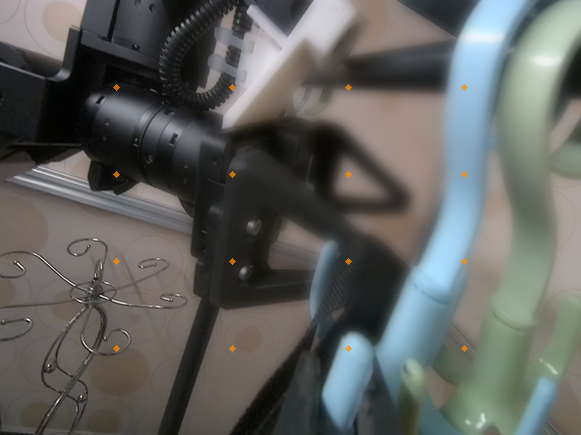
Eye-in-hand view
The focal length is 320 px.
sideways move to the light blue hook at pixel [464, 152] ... Right: 1 inch
